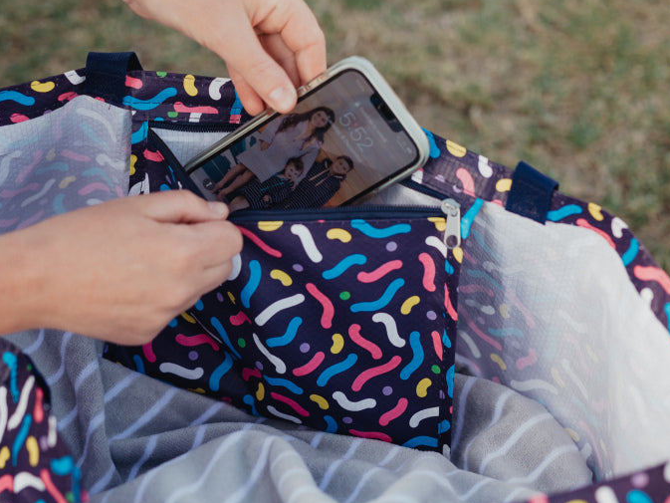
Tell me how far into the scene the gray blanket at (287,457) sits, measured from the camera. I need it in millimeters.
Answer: About 565 mm.
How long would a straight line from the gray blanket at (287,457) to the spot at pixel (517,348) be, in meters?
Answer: 0.169 m
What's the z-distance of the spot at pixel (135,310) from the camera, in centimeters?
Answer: Its depth is about 51.0 cm.
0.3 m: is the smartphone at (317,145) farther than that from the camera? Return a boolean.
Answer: True
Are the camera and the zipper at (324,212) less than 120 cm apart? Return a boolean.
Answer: True
